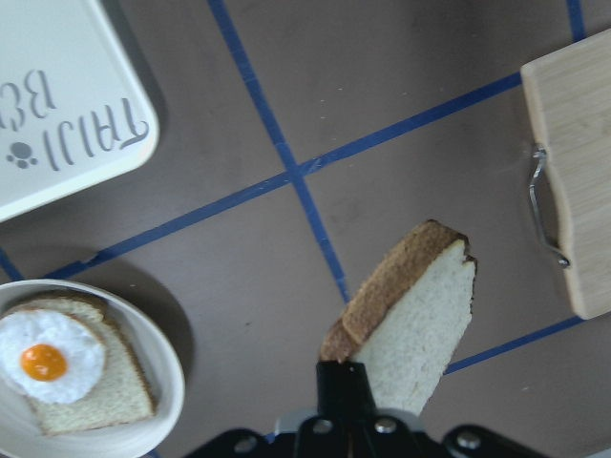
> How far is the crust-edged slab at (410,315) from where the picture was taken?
That's 170 mm.
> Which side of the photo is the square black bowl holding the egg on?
The left, but the bowl is round and white.
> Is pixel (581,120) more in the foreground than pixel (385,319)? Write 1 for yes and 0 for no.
0
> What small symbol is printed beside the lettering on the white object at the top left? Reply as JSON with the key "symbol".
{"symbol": "paw print"}
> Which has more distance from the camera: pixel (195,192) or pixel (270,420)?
Looks like pixel (270,420).
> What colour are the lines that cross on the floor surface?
Blue
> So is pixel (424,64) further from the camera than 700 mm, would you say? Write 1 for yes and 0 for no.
0
